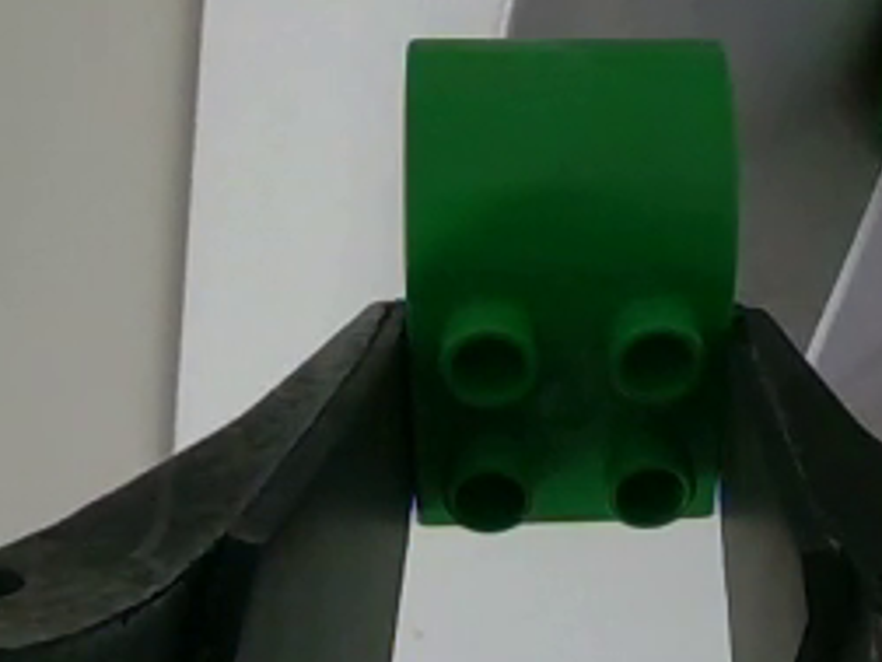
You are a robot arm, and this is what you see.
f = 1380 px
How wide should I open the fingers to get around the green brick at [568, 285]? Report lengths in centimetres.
Around 3.1 cm
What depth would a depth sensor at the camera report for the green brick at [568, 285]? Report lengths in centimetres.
Around 13.1 cm
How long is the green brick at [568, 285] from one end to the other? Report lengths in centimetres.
Around 4.8 cm
